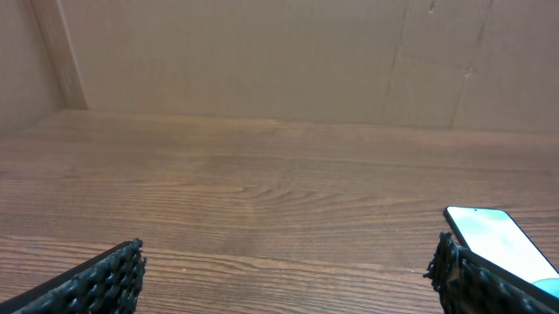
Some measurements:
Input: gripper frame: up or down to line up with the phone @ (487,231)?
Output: down
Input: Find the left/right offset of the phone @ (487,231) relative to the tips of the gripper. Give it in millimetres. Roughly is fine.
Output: right: 242 millimeters
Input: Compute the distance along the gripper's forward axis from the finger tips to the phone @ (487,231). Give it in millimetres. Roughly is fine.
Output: 186 millimeters
